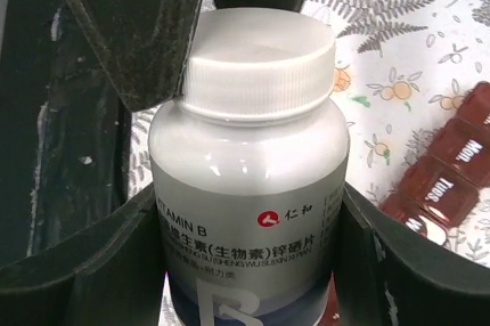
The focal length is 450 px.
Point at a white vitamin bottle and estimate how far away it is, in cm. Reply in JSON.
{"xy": [248, 152], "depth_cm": 9.6}
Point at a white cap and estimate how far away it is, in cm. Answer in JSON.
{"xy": [261, 64], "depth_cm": 8.9}
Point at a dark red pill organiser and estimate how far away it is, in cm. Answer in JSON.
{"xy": [466, 155], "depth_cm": 25.4}
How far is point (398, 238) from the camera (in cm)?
9.4
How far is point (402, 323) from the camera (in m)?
0.074
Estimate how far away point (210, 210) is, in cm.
10.0
